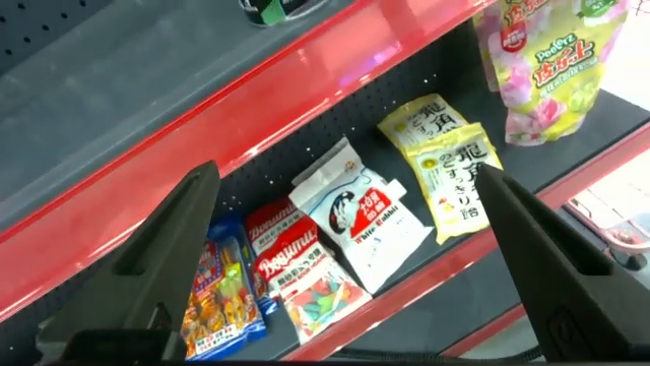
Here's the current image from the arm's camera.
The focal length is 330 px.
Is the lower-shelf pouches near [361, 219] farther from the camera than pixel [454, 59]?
No
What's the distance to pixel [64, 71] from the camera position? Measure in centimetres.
Around 31.2 centimeters
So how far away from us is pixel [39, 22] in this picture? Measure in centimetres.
Around 36.3 centimeters
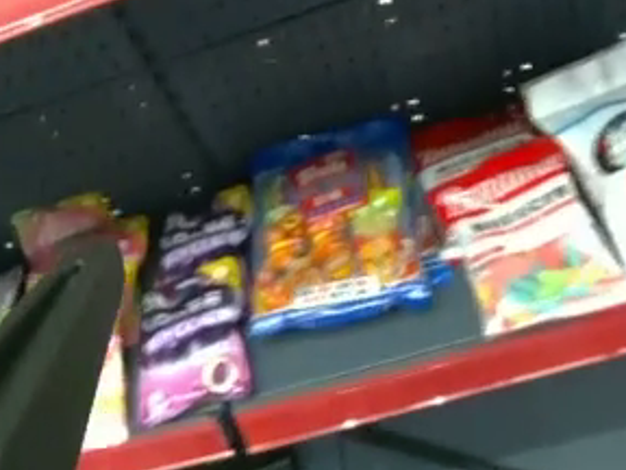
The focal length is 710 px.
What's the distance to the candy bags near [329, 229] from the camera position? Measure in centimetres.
Around 65.7 centimeters
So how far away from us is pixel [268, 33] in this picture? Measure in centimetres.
Around 67.7 centimeters
